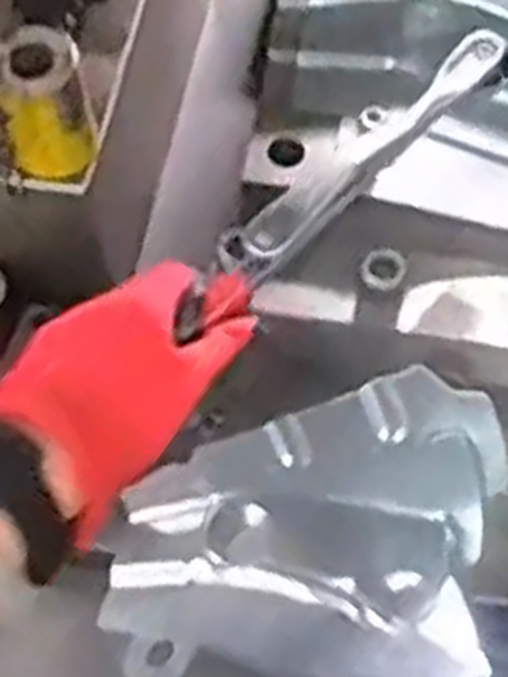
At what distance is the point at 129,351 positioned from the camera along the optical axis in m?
0.498

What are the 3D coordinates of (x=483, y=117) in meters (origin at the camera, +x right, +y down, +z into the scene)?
(0.120, -0.114, 0.654)

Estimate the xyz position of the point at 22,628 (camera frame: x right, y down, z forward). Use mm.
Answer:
(-115, 144, 606)

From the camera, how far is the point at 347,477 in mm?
594

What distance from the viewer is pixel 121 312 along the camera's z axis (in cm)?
50.6

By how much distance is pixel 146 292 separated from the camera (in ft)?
1.694

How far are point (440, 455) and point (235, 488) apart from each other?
10.3 centimetres

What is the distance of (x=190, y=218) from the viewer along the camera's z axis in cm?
74.5

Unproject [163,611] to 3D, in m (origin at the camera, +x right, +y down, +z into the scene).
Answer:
(-0.044, 0.133, 0.592)

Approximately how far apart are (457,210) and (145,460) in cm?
24.8

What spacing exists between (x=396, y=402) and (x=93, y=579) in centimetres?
18.0

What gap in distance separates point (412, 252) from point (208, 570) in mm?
198

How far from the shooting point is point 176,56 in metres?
0.748

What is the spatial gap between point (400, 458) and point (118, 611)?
0.524 feet

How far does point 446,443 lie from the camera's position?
0.584m

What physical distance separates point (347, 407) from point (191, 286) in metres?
0.103

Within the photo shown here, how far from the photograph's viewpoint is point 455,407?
1.897 ft

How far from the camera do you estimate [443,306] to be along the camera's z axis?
2.058 ft
